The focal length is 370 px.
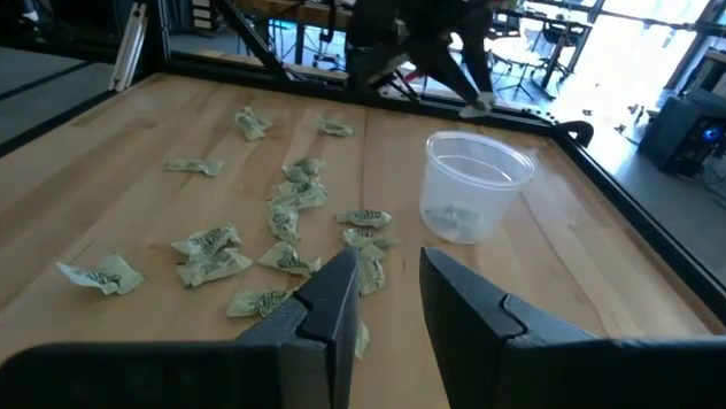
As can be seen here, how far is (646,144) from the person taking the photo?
3.09m

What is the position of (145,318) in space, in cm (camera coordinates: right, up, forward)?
(-15.0, -7.9, 25.5)

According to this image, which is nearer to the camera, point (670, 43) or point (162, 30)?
point (162, 30)

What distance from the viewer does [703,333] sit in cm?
33.1

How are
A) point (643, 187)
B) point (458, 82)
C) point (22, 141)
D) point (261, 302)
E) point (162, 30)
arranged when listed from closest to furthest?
1. point (261, 302)
2. point (458, 82)
3. point (22, 141)
4. point (162, 30)
5. point (643, 187)

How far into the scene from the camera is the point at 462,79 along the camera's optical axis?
332 millimetres

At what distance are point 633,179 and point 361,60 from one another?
3107mm

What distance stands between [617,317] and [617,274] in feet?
0.23

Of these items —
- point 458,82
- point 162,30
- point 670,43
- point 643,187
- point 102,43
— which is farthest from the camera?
point 670,43

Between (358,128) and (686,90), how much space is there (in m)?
3.76

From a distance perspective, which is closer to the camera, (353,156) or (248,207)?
(248,207)

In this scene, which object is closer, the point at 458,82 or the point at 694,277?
the point at 458,82

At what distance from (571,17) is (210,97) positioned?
14.407 ft

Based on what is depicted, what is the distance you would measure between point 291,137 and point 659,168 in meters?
3.41

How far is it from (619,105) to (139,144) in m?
4.39

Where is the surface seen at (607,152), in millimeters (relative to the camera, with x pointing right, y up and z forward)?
(2047, 439, 3119)

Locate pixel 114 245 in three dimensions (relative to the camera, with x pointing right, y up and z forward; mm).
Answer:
(-205, -34, 305)

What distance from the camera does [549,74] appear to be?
4.01 meters

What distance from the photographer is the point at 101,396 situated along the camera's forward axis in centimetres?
3.7

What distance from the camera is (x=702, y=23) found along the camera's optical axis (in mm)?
3246

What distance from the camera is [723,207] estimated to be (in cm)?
256.4

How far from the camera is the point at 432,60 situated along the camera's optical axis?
1.099ft

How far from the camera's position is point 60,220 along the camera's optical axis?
318mm
